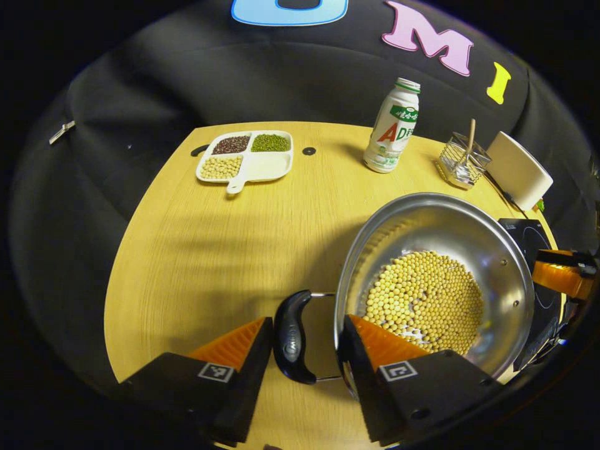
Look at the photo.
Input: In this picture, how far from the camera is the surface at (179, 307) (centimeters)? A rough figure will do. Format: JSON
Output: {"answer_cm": 18}
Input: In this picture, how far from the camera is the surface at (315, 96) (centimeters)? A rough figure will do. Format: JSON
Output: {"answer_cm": 42}
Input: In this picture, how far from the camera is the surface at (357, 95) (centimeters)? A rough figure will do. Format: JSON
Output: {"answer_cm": 42}
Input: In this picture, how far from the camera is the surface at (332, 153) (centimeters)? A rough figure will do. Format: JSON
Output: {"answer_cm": 35}
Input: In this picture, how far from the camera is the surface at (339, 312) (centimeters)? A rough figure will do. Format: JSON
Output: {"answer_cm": 12}
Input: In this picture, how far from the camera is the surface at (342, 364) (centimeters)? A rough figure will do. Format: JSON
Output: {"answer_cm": 9}
